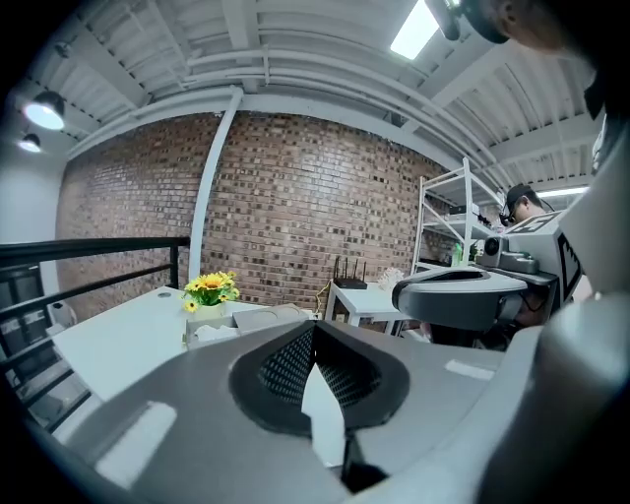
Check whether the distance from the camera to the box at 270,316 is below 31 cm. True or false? False.
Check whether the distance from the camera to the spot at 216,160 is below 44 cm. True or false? False.
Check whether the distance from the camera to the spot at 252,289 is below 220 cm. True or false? True.
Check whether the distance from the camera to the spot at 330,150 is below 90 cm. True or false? False.
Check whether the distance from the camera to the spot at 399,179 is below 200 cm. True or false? True.
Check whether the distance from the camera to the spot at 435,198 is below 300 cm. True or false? True.
